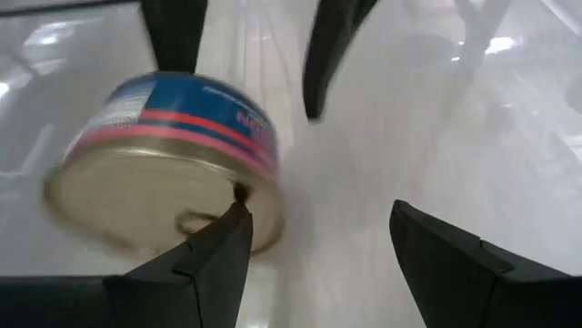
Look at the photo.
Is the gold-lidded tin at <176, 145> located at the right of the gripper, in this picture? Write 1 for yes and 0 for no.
0
